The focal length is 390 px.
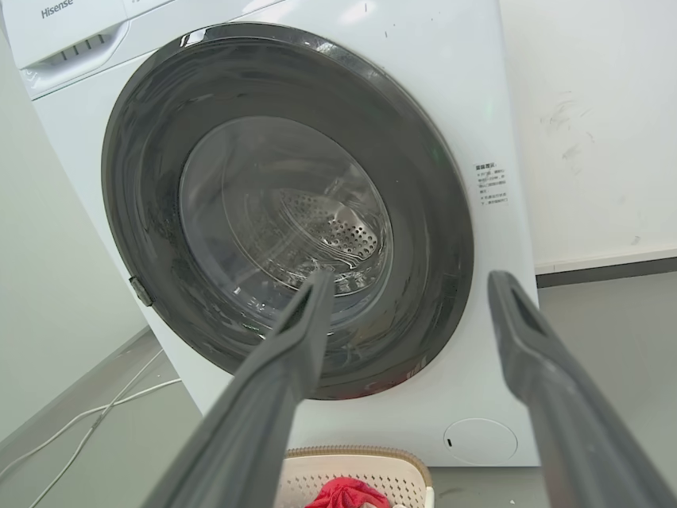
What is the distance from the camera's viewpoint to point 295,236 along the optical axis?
57.5cm

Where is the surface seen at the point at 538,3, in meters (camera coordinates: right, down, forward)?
(0.426, -0.542, 0.785)

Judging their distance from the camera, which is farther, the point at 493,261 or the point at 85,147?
the point at 85,147

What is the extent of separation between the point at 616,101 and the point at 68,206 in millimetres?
1549

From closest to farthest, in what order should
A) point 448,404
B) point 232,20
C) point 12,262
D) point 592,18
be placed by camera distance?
1. point 232,20
2. point 448,404
3. point 592,18
4. point 12,262

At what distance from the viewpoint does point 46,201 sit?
1.280 meters

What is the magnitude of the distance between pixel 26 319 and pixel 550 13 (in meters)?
1.526

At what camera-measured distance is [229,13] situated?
43.6 cm

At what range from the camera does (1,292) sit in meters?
1.150

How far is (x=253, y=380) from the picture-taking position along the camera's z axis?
7.8cm

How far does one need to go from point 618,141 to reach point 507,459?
750 mm

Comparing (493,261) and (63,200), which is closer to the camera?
(493,261)

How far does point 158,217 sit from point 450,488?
60.9 centimetres

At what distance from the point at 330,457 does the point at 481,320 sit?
0.319m

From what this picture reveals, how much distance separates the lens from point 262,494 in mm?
69

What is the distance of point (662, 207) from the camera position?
33.35 inches

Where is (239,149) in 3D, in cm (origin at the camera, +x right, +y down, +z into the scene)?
(-12.0, -13.1, 51.4)

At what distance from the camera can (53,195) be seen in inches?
51.28

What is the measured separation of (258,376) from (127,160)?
0.520 meters

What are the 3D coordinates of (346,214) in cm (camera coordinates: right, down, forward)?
(1.2, -5.4, 52.9)

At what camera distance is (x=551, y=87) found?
841mm

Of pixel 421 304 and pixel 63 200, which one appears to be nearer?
pixel 421 304

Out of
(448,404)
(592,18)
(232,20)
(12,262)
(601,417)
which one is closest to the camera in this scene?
(601,417)
